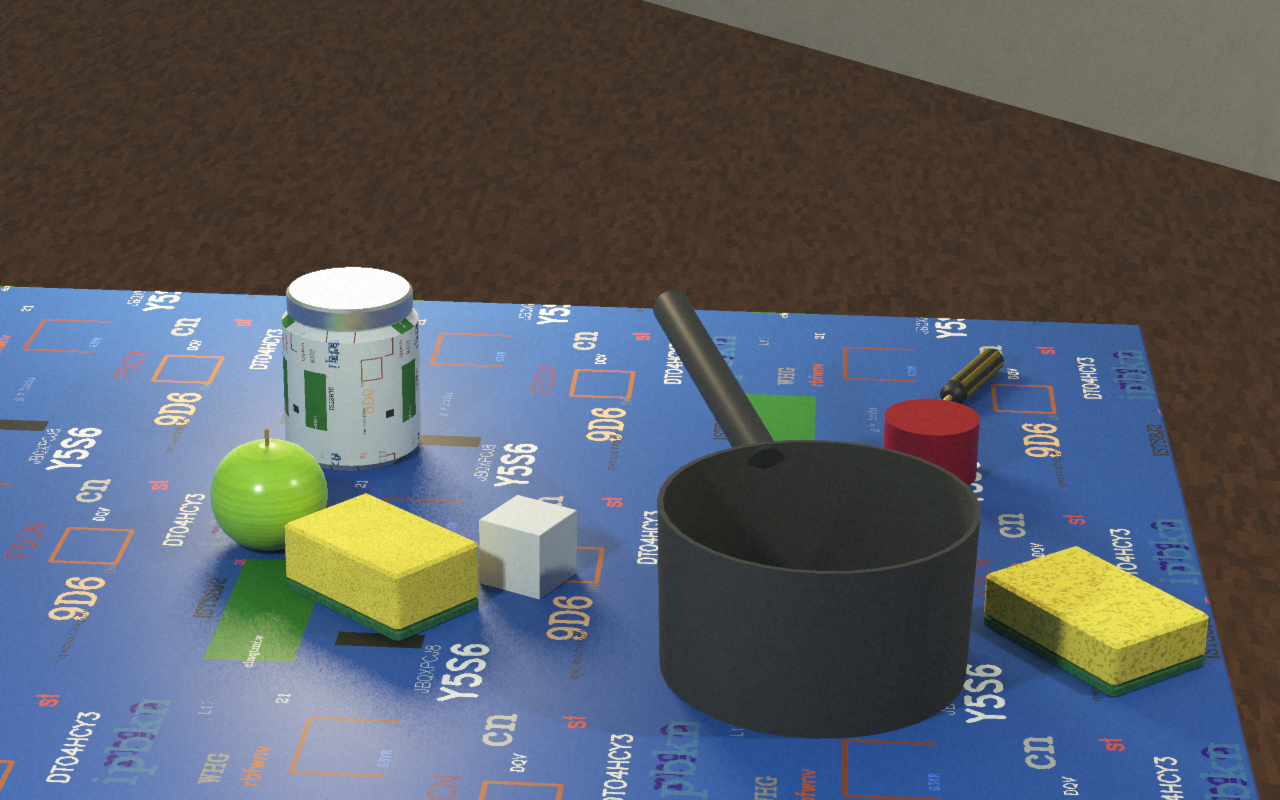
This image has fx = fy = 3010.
Prompt: Range to the jar? No need to be exact.
Response: approximately 1.8 m

Prompt: Tell me if the jar is wider than 0.037 m.
Response: yep

Prompt: What's the z-distance of the pot from the camera? No need to be exact.
Response: approximately 1.5 m

Prompt: Actual length of the sponge at pixel (1095, 621), please. No need to be exact.
Response: approximately 0.1 m

Prompt: Find the depth of the sponge at pixel (1095, 621). No need to be exact.
Response: approximately 1.6 m

